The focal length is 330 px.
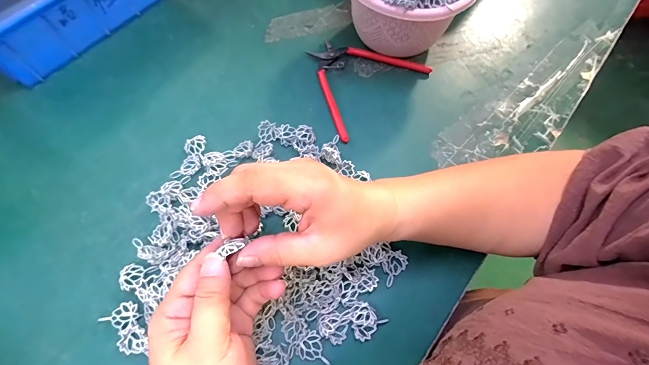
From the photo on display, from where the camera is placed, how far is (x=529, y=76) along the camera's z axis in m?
0.407

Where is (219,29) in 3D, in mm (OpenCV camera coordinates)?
(-136, -199, 427)

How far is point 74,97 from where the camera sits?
376 mm

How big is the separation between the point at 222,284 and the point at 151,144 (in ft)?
0.716

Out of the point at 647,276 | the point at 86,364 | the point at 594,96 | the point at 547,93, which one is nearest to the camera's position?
the point at 647,276

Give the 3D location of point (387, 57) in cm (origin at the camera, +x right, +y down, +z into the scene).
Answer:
(7.8, -15.4, 40.4)

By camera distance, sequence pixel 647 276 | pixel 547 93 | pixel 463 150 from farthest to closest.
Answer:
1. pixel 547 93
2. pixel 463 150
3. pixel 647 276

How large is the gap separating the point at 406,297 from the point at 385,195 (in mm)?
112

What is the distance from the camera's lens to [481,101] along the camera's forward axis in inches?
15.25

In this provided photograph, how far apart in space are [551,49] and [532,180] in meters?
0.273

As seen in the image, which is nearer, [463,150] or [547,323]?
[547,323]

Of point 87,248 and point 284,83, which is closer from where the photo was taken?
point 87,248

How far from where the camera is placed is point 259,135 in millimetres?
353

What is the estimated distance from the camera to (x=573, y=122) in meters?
1.242

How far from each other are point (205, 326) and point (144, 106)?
28.6 centimetres

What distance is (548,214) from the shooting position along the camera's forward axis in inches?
10.11

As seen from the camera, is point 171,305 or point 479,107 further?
point 479,107

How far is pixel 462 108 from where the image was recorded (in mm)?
383

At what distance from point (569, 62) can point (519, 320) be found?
375mm

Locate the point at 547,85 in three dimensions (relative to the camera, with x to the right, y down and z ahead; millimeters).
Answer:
(274, -119, 405)

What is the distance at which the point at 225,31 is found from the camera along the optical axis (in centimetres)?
42.6

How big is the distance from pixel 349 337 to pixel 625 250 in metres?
0.199

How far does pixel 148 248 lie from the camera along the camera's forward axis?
293 millimetres
